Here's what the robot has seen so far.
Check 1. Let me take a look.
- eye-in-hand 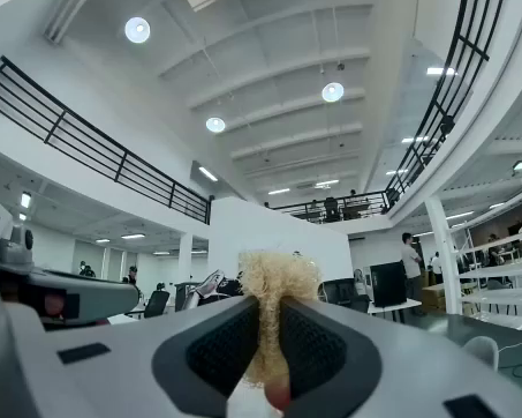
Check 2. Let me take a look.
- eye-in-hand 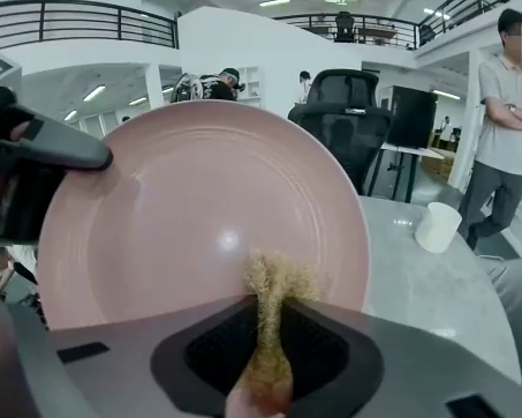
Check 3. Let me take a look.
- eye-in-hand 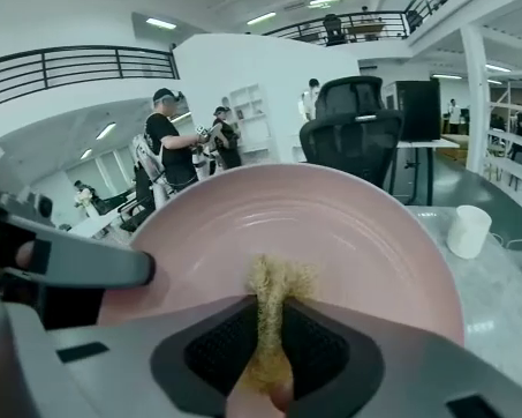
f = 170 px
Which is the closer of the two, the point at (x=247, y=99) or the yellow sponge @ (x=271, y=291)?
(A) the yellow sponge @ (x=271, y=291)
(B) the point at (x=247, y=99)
A
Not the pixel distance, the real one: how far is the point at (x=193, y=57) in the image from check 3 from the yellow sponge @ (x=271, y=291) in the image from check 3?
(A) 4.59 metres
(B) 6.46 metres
A
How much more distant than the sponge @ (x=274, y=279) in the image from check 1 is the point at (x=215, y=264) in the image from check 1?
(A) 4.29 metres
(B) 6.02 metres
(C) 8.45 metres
A
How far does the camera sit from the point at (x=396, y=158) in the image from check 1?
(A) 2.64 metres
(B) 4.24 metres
B
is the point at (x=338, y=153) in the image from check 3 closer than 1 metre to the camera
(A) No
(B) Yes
B
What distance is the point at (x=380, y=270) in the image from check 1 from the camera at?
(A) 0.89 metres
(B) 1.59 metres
B
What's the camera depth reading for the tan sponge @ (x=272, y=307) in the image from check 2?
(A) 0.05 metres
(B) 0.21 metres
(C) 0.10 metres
C
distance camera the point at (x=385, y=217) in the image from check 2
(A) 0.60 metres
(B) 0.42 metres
B
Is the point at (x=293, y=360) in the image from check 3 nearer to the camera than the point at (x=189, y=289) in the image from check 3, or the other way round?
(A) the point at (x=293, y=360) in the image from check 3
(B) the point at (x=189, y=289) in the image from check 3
A
